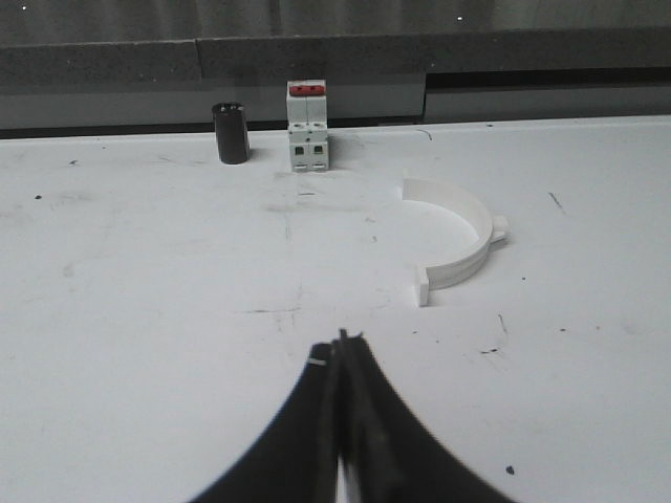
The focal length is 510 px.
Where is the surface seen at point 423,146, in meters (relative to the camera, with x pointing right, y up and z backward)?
(0.091, 0.094, -0.521)

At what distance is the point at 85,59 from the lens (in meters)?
0.50

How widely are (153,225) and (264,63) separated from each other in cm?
20.2

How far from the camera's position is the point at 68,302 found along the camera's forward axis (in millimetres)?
347

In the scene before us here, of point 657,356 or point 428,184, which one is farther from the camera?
point 428,184

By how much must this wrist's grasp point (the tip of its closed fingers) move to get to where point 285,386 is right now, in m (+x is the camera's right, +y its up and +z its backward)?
(-0.029, -0.050, -0.172)

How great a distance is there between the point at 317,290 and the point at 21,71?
38.4 centimetres

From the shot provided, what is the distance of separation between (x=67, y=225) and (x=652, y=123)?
0.58m

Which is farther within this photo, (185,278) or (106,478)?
(185,278)

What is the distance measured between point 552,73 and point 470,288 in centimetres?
31.4

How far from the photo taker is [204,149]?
20.71 inches

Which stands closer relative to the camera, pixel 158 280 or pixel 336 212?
pixel 158 280

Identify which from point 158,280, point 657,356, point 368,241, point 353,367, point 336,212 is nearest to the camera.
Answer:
point 353,367

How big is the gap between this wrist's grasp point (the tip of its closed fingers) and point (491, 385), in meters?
0.20

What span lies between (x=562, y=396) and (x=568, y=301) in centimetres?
8.0

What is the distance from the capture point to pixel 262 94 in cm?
54.3

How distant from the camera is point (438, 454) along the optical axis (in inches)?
2.80

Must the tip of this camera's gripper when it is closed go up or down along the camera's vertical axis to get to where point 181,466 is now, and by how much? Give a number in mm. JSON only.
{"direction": "down", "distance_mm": 78}

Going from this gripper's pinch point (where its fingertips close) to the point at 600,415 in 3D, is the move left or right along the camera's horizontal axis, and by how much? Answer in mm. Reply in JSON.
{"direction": "right", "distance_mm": 136}

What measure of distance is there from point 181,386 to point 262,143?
1.000ft

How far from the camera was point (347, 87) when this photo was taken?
544mm

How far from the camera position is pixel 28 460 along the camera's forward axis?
0.837 feet

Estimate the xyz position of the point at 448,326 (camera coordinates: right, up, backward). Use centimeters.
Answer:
(7.2, -5.4, -32.3)

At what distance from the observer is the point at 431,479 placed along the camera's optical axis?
0.07 metres

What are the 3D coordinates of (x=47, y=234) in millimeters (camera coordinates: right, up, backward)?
(-225, 4, -412)

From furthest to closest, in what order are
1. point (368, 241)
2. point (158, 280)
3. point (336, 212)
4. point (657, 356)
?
point (336, 212) > point (368, 241) > point (158, 280) > point (657, 356)

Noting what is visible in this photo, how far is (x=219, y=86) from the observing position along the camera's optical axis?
0.53 m
